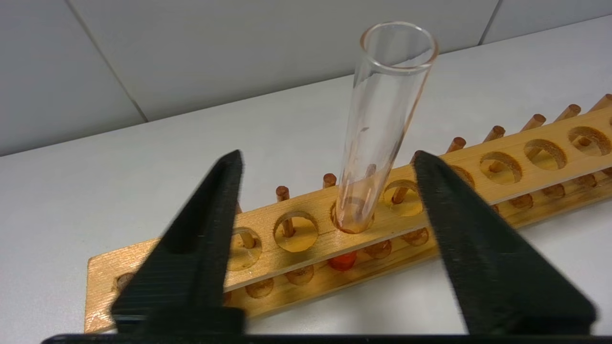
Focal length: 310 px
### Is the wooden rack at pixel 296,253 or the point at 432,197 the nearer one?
the point at 432,197

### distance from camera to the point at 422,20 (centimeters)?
That's 32.3 centimeters.

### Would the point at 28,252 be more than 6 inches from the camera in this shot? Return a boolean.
true

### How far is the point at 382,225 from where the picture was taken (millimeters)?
Maybe 153 millimeters.

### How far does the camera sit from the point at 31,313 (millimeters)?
Around 219 millimeters.

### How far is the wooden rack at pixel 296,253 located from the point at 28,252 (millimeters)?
I get 242 millimeters.

